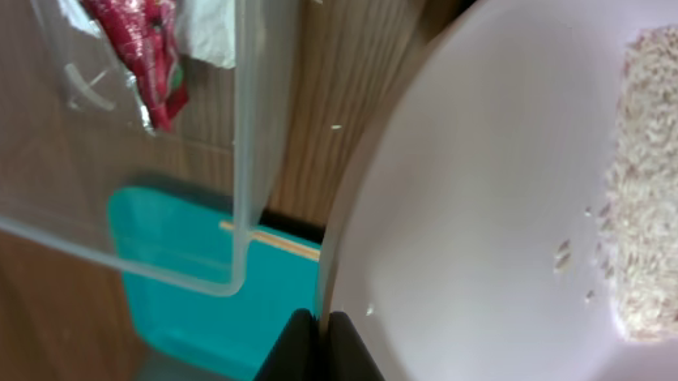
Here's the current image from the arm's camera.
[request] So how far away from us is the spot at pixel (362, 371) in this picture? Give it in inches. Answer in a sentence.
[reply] The spot at pixel (362, 371) lies at roughly 2.6in from the camera.
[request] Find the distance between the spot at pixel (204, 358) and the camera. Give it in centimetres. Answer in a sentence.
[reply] The spot at pixel (204, 358) lies at roughly 53.0cm from the camera.
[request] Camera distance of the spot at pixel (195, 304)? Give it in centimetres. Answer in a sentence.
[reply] In camera coordinates, the spot at pixel (195, 304) has a depth of 44.7cm.
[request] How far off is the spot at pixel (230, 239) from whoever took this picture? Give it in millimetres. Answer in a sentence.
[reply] The spot at pixel (230, 239) has a depth from the camera of 354mm.
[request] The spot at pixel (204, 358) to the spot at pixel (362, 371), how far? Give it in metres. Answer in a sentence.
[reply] The 3D distance between the spot at pixel (204, 358) and the spot at pixel (362, 371) comes to 0.527m.
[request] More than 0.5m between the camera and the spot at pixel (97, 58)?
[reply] No.
